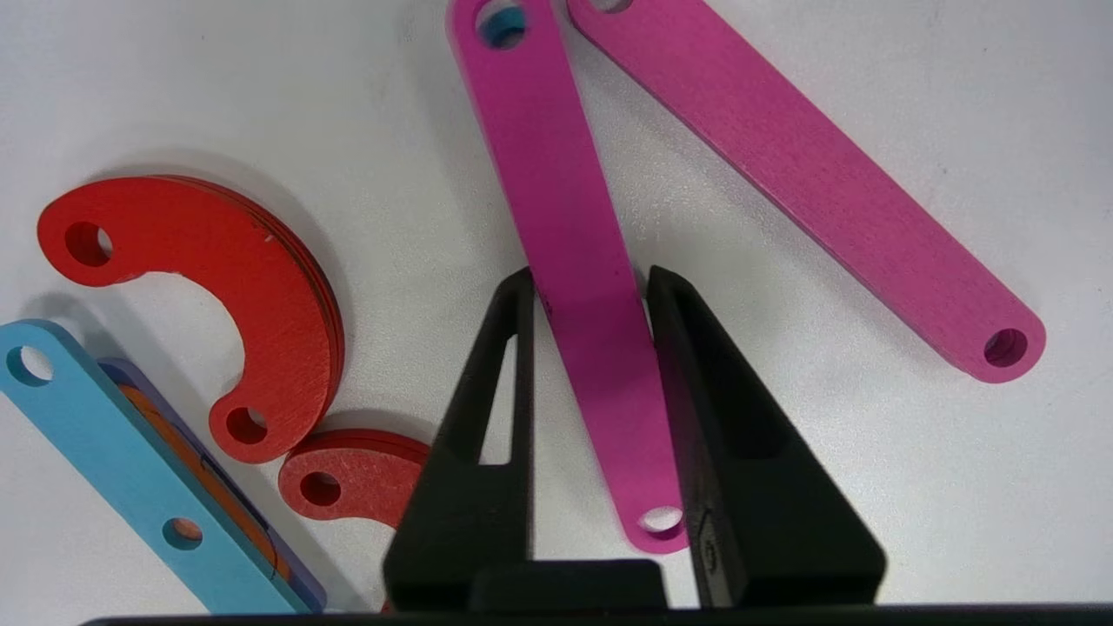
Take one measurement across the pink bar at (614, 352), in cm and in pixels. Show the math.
True size: about 11.4 cm
Edges: (509, 48), (682, 547)
Size in pixels = sqrt((682 - 509)^2 + (547 - 48)^2) = 528 px
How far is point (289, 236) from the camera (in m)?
0.12
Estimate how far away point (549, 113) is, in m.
0.10
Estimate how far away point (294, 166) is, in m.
0.12
